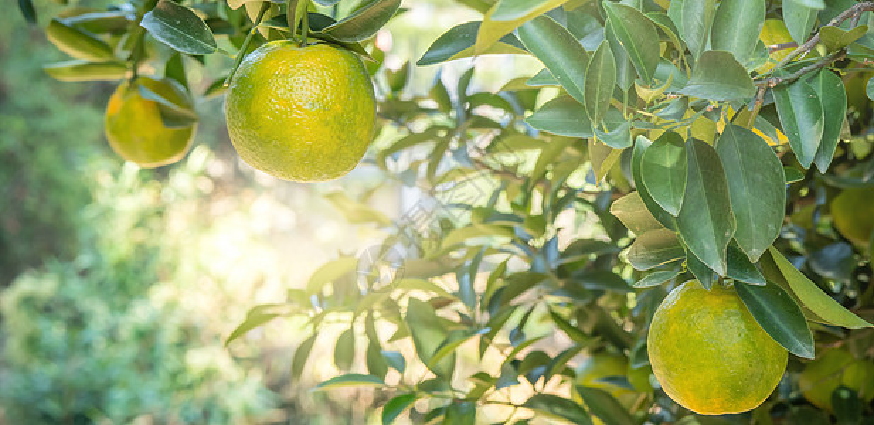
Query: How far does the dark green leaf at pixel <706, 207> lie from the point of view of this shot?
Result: 50.3 cm.
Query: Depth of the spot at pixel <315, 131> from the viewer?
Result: 56.0 cm.
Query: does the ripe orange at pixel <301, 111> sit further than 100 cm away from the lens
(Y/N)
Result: N.
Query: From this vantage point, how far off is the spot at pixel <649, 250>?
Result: 55.7 cm.
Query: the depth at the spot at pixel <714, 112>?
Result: 53.9 cm.
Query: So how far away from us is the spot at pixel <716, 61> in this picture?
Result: 48.6 cm.
